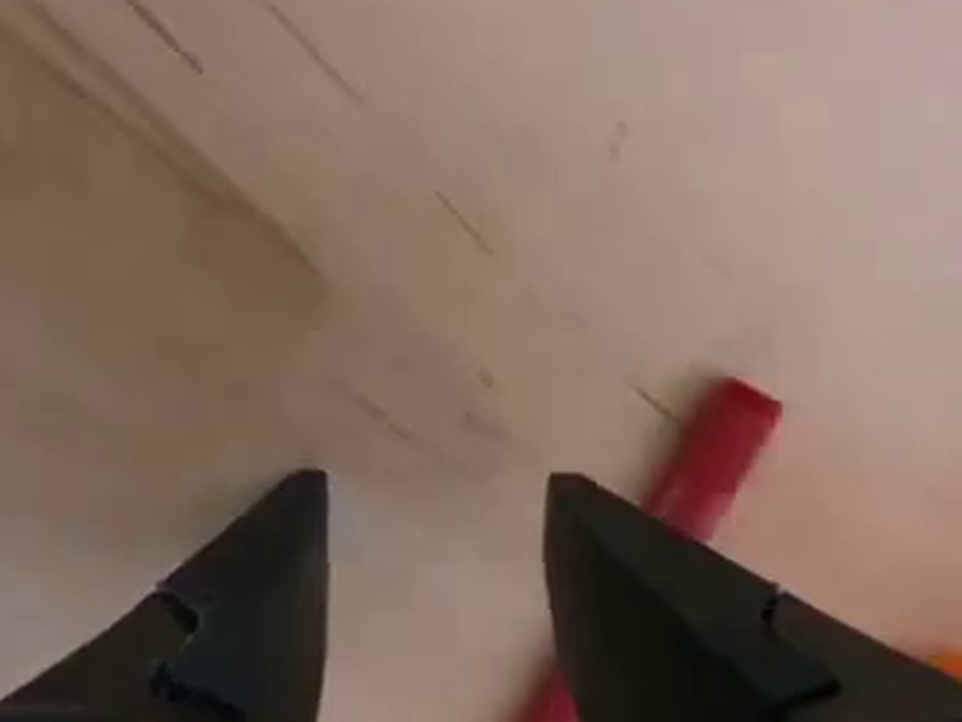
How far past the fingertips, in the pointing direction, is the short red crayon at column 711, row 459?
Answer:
Looks like 1.4 centimetres.
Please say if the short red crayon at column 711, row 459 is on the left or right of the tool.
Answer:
I'm going with right.
